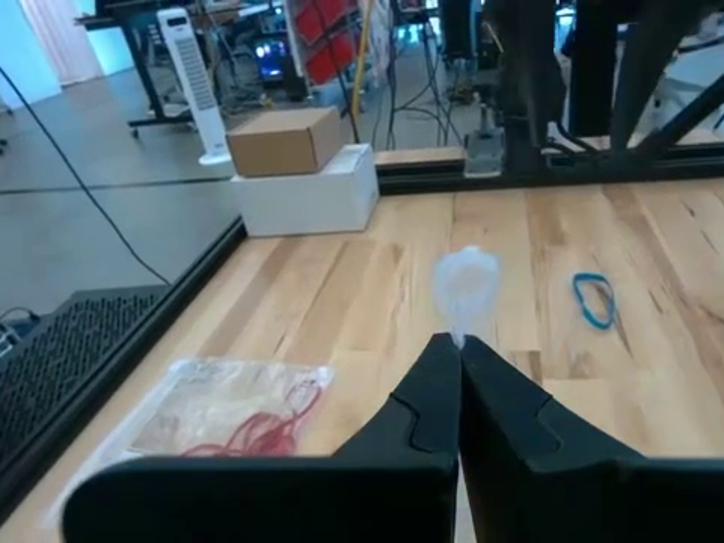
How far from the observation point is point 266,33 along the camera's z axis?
3843mm

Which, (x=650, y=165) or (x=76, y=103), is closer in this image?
(x=650, y=165)

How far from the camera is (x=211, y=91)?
10.472 ft

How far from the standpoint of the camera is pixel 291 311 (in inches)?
19.59

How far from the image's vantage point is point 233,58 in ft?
12.972

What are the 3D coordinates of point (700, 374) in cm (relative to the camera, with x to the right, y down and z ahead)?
(24.8, 7.6, 33.1)

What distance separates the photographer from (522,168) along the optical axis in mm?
639

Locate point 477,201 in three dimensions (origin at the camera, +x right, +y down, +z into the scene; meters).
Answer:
(0.152, -0.092, 0.632)

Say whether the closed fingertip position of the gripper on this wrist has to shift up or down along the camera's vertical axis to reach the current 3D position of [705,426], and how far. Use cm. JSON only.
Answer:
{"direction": "down", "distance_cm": 8.2}

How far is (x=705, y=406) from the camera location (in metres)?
0.309

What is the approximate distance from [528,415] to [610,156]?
0.653 meters

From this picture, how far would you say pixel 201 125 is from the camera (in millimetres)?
3258

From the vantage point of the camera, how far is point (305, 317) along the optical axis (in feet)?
1.595

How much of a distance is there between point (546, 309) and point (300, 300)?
24.3 cm

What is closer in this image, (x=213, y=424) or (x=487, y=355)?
(x=487, y=355)

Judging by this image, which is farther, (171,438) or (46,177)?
(46,177)

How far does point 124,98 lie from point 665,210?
547.5 cm

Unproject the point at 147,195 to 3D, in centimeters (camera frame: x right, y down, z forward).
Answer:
(-134.2, -48.0, 322.9)

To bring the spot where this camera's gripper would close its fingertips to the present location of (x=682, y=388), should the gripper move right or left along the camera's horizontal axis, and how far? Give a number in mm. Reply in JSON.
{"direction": "right", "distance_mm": 207}

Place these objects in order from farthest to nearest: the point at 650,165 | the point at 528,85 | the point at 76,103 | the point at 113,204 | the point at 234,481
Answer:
the point at 76,103 → the point at 113,204 → the point at 650,165 → the point at 528,85 → the point at 234,481

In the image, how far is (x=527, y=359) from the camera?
380 millimetres

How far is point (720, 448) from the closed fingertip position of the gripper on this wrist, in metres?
0.282

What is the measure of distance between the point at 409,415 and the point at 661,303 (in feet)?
1.383

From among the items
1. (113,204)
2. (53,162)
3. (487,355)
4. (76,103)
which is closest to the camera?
(487,355)

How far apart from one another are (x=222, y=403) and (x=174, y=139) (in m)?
4.110

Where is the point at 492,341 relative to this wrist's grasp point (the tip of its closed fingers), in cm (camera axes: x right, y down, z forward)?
(8.9, 3.9, 29.7)

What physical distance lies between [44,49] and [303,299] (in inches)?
216.92
